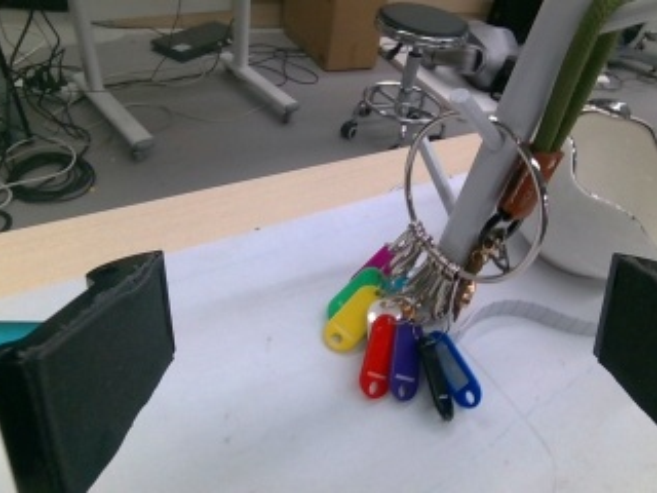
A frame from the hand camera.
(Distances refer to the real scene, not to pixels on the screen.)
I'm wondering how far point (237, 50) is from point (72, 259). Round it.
Estimated: 172 cm.

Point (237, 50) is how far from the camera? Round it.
The camera is 180 cm from point (237, 50).

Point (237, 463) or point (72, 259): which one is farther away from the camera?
Point (72, 259) is the more distant one.

